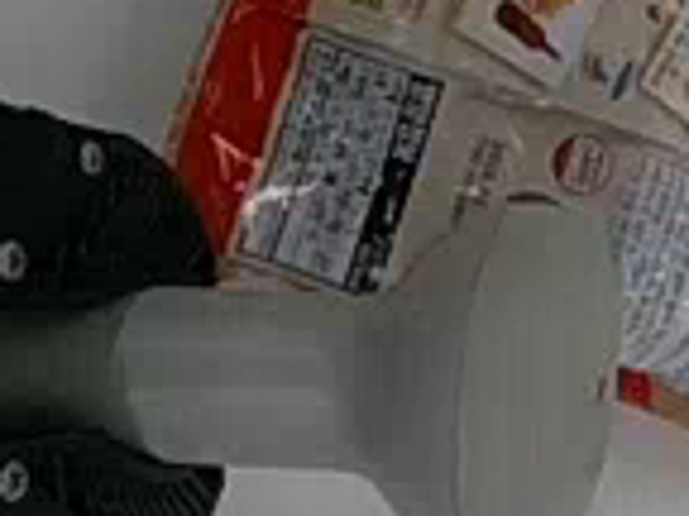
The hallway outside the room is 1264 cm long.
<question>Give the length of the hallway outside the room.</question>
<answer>1264 cm</answer>
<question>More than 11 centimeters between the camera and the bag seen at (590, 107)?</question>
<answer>Yes</answer>
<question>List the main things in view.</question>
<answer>A pale grey object with a wide rounded end, a shiny printed package, and black gripper fingers with screws are in view.</answer>
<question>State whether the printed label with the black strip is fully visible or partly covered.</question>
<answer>Almost fully visible</answer>
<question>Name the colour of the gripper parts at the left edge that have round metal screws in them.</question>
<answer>They are black.</answer>
